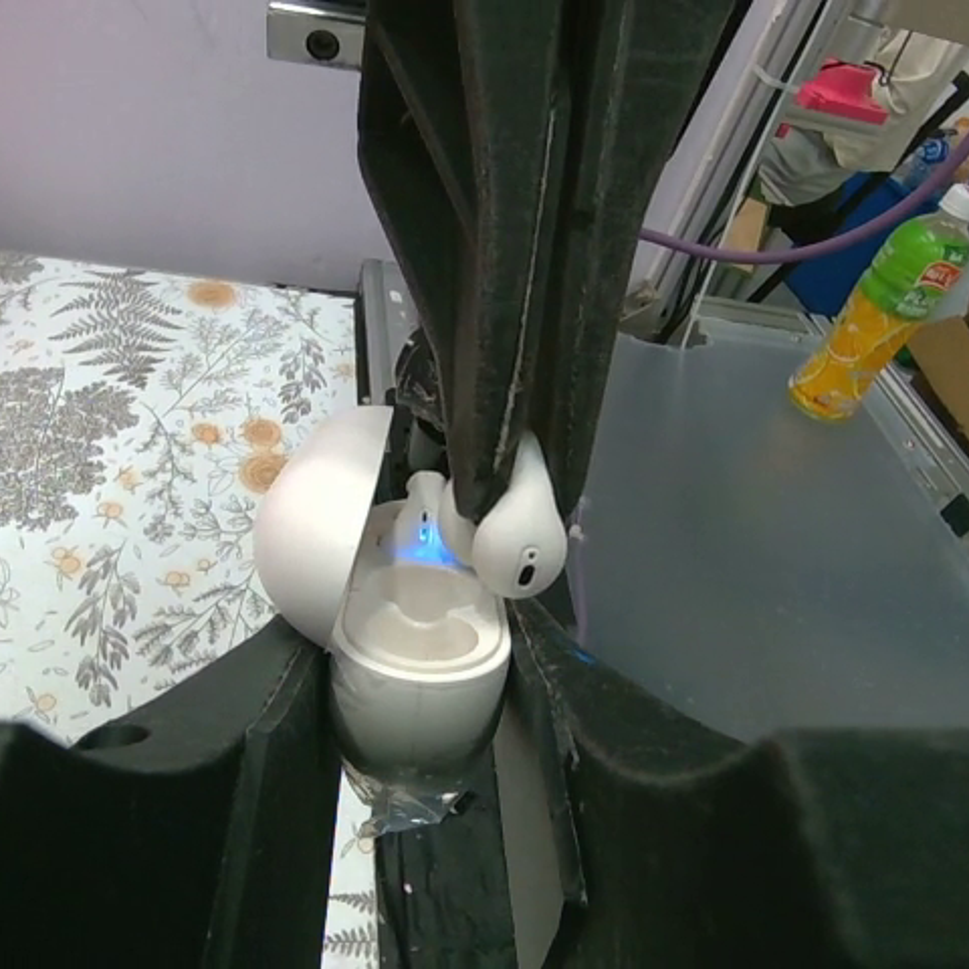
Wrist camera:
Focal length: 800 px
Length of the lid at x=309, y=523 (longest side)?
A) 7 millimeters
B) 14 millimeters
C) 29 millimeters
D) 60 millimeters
C

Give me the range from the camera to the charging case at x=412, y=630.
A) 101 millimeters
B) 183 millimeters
A

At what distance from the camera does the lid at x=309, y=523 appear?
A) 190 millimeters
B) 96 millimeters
B

